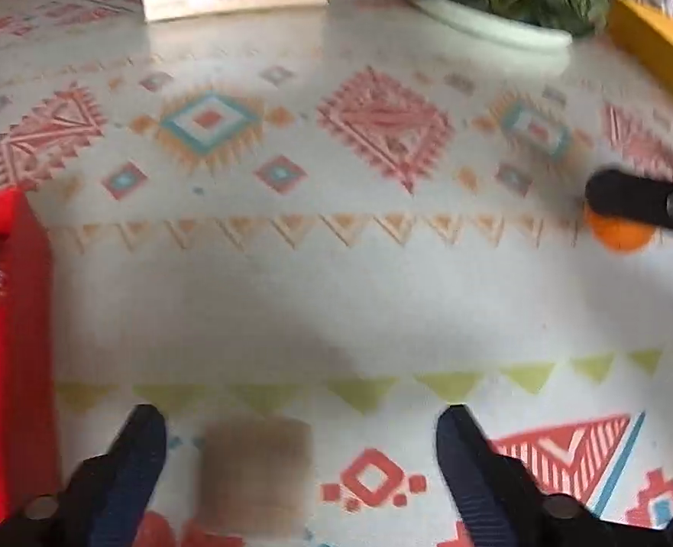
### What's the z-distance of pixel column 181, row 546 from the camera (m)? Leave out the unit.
0.112

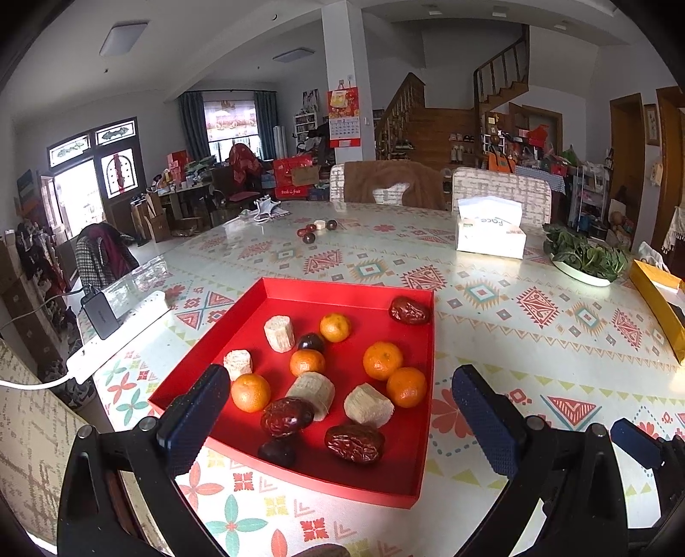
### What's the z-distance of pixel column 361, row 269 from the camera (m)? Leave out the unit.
0.441

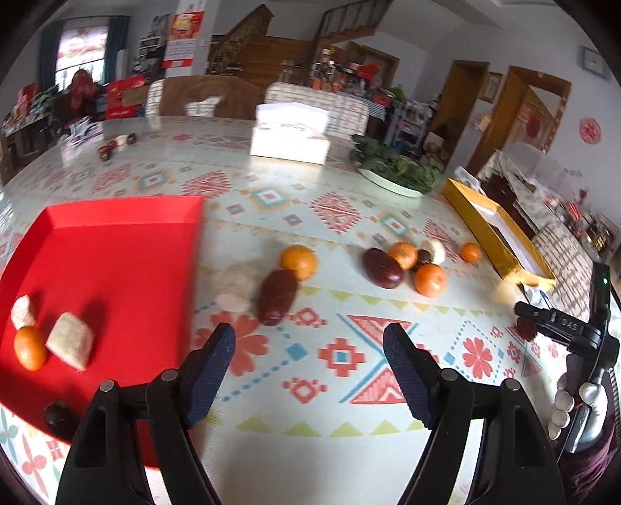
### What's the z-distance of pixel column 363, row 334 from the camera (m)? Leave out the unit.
0.195

